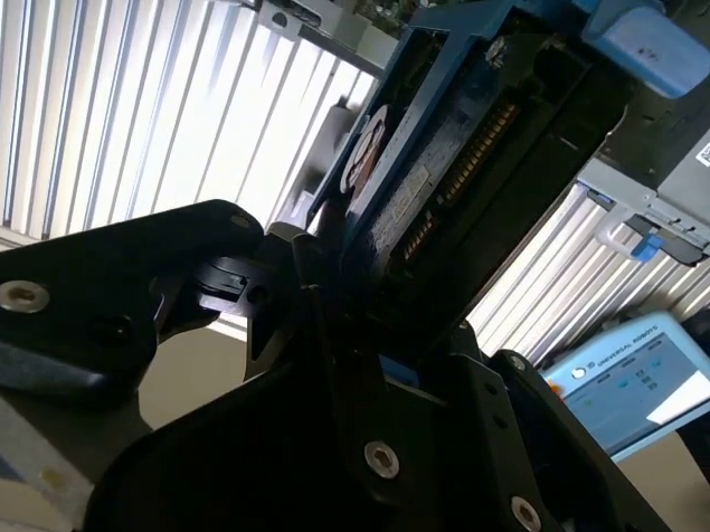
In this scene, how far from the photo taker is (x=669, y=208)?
29.6cm

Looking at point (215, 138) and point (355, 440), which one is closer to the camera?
point (355, 440)

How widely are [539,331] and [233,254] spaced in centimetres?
53.7

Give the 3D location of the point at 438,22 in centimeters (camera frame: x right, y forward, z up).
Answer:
(2.5, 12.9, 7.1)

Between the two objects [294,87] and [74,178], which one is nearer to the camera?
[294,87]

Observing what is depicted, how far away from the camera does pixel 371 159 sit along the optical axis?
0.147m

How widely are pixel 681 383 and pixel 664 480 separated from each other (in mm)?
1947

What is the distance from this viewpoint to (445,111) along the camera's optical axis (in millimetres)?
106

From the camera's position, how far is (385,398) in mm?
79

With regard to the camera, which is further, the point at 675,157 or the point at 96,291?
the point at 675,157

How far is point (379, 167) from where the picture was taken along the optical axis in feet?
0.422

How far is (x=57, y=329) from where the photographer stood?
0.064 m

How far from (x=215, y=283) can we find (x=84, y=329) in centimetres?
4.0

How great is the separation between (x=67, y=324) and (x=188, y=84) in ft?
1.339

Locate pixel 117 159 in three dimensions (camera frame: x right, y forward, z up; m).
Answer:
(-0.245, 0.453, 0.110)

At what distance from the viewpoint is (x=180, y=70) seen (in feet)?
1.339

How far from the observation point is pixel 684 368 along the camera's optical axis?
560mm

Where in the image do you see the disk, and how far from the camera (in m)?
[416,189], 0.105 m
